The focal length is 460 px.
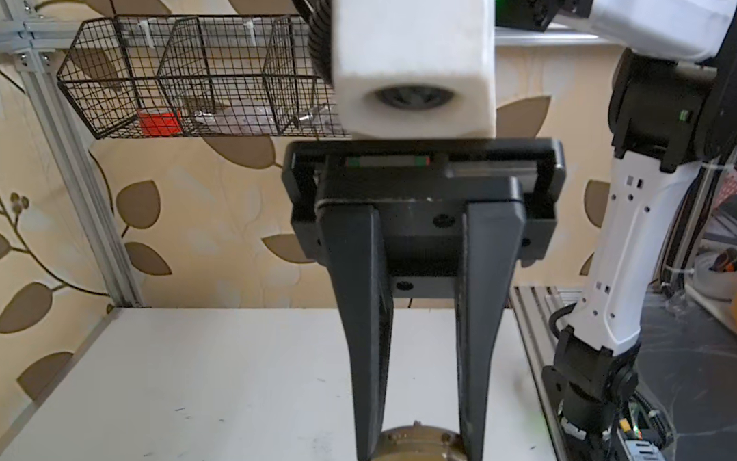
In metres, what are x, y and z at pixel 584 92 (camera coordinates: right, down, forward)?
(0.334, -0.193, 0.703)

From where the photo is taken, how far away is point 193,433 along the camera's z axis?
0.598m

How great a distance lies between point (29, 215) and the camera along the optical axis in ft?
2.402

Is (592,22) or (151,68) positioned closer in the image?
(592,22)

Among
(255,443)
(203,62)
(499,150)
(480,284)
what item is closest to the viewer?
(480,284)

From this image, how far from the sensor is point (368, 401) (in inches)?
5.44

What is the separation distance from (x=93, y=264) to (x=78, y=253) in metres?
0.039

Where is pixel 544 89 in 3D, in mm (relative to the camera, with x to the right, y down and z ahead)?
(272, -196, 706)

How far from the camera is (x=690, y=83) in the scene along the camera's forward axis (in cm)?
35.9

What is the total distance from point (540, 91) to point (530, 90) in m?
0.016

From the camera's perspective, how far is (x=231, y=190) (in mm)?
827

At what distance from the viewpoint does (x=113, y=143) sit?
0.814 m

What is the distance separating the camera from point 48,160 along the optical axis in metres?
0.779

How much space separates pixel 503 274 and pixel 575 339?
1.359 feet

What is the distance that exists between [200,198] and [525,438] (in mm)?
643

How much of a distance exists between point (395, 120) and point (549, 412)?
587mm

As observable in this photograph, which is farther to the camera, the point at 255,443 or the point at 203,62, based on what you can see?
the point at 203,62

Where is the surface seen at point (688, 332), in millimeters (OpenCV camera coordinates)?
(529, 157, 692)

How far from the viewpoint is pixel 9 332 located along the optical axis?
26.60 inches

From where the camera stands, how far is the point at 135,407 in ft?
2.127

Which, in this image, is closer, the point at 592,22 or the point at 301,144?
the point at 301,144

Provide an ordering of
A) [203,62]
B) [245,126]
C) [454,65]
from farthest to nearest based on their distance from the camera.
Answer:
[203,62] > [245,126] > [454,65]

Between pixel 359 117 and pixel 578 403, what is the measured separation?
53.3cm
